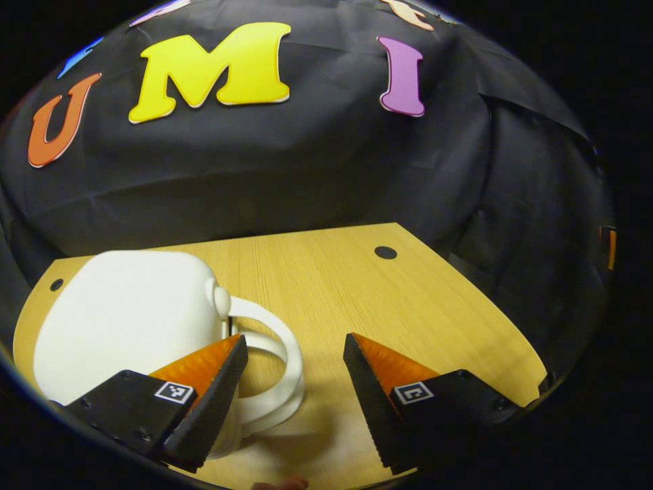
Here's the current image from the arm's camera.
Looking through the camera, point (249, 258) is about 426 millimeters away.
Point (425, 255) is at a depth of 489 millimeters.
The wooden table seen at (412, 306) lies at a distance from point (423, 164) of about 456 millimeters.
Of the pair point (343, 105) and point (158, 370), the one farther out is point (343, 105).
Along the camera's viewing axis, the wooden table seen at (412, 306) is 342 millimeters out.
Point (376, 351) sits 112 millimeters from the camera.
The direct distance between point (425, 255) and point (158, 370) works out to 533 millimeters.
